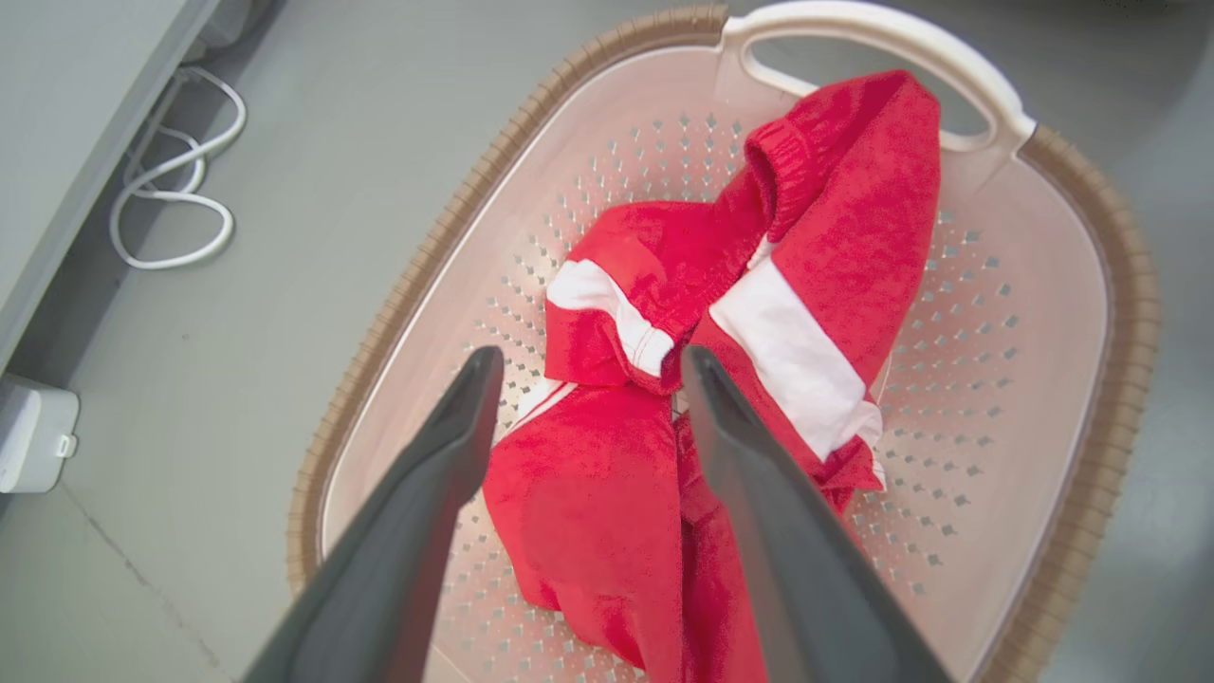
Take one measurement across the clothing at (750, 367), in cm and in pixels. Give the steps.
Actual span ~ 18.6 cm
Edges: (545, 297), (876, 411)
Apparent span = sqrt((876 - 545)**2 + (411 - 297)**2) = 350 px
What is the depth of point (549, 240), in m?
0.248
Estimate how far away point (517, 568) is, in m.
0.233
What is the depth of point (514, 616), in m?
0.229
